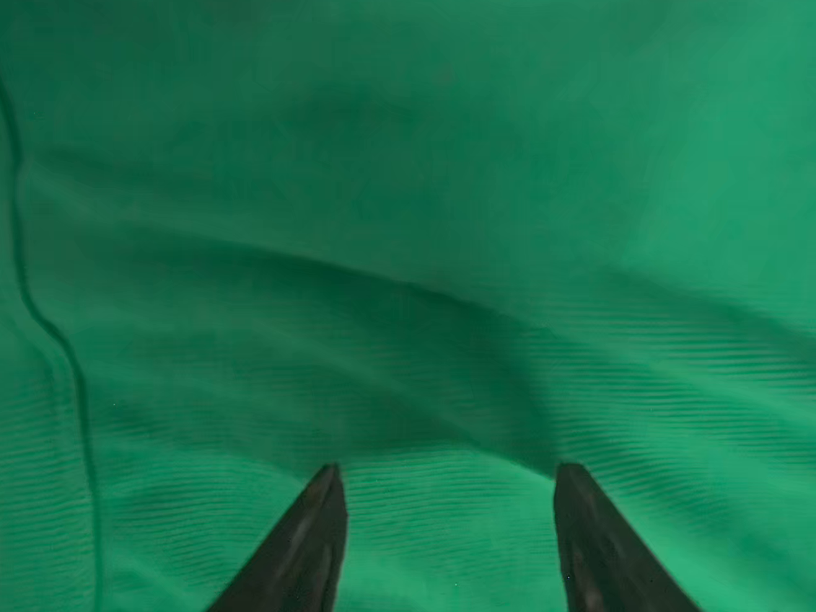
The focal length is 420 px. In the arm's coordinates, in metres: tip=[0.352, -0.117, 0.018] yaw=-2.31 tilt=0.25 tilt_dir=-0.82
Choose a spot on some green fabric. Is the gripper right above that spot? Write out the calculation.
Green fabric: pixel (442, 186)
Spot straight below the gripper: (451, 453)
Offset right in the picture ≈ -0.002 m
Offset up in the picture ≈ 0.063 m
Picture right, in the arm's axes = (cos(yaw), sin(yaw)) = (cos(-2.31), sin(-2.31)) = (-0.674, -0.739)
Picture up, in the arm's axes = (-sin(yaw), cos(yaw)) = (0.739, -0.674)
Move = offset right × picture right + offset up × picture up = -0.002 × (-0.674, -0.739) + 0.063 × (0.739, -0.674) = (0.048, -0.041) m
Target = tip + move = (0.352, -0.117) + (0.048, -0.041) = (0.400, -0.158) m
Length of the move = √(0.048² + (-0.041)²) = 0.063 m
Lined up (within 0.02 m)? 0.063 ≥ 0.02, so no
